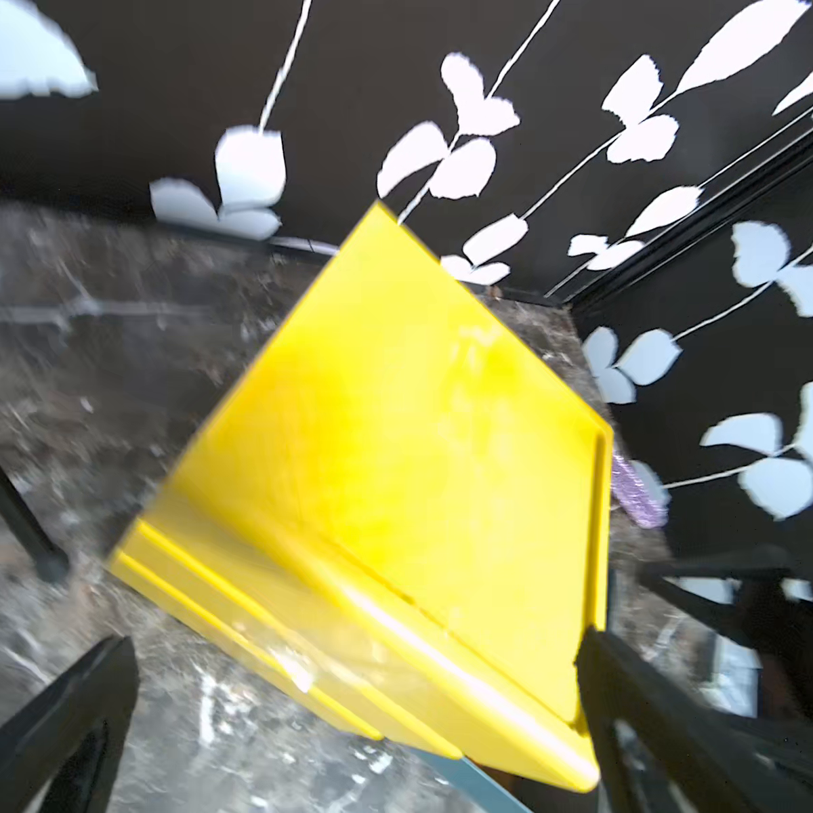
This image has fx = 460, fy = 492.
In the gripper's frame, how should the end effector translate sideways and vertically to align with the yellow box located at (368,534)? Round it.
You'd move 1 cm to the right and 4 cm down.
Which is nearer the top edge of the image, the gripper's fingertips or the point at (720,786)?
The gripper's fingertips are closer to the top edge than the point at (720,786).
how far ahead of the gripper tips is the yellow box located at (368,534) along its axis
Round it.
7 cm in the pointing direction.
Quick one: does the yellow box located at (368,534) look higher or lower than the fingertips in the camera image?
The yellow box located at (368,534) is higher in the camera image.
